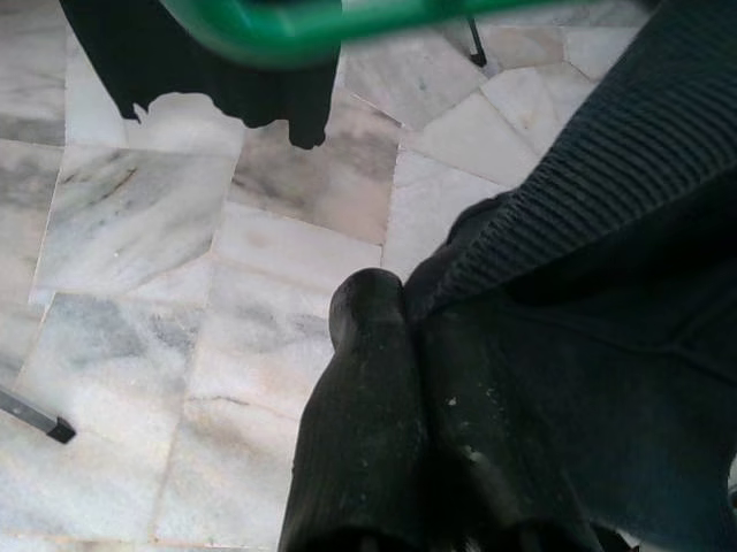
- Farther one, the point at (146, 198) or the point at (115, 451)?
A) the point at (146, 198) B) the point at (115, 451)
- A)
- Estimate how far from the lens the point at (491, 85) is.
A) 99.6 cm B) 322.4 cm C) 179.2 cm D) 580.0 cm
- A)
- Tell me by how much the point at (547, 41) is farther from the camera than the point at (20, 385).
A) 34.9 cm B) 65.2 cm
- A)
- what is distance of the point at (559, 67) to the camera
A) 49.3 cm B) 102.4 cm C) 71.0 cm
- B)
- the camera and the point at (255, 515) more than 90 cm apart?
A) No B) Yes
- A)
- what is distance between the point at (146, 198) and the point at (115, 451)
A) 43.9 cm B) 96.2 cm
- A)
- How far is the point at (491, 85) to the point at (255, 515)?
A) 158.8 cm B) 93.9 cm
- B)
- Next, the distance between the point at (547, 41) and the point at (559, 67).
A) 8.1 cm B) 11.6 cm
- A)
